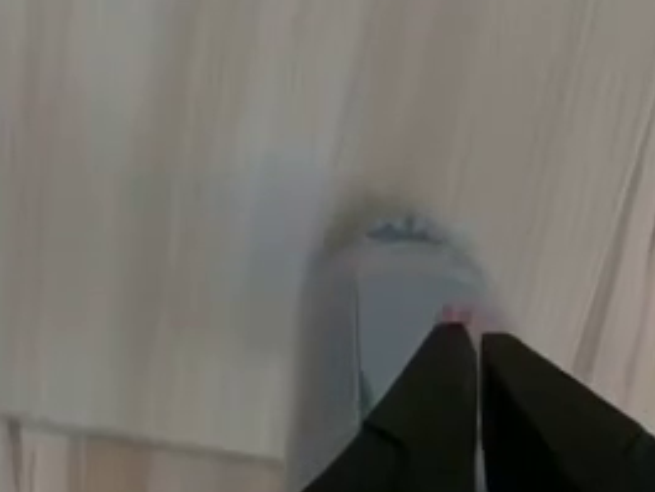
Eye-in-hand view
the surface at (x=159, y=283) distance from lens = 9.8in
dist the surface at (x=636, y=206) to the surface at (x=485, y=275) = 3.2in
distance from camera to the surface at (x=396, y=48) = 8.9in
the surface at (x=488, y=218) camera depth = 9.5in
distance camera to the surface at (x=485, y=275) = 9.6in
